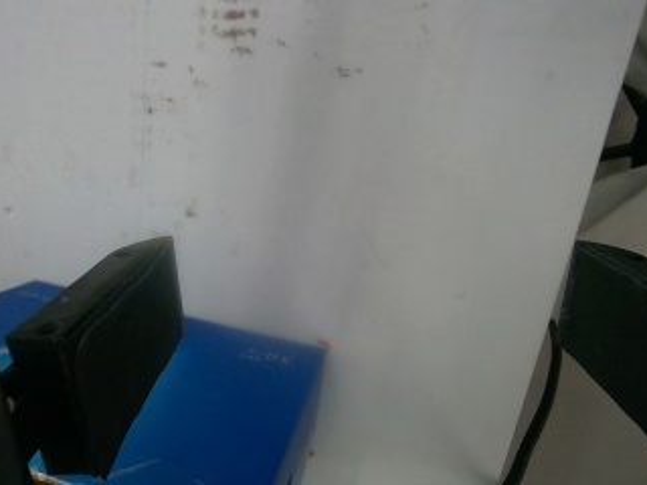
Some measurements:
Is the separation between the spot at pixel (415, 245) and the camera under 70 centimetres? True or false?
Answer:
true
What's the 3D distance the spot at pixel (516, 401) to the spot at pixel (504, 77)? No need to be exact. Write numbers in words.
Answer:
twenty-two centimetres
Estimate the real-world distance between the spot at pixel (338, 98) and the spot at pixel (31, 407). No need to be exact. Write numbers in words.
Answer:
twenty-five centimetres
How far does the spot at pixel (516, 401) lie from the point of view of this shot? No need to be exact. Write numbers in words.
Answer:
thirty-one centimetres
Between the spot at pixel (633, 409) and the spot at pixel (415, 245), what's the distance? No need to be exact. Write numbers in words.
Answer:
twenty-two centimetres
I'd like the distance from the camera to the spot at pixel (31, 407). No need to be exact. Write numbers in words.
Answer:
six centimetres
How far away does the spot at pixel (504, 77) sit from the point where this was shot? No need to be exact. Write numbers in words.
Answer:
twenty-six centimetres
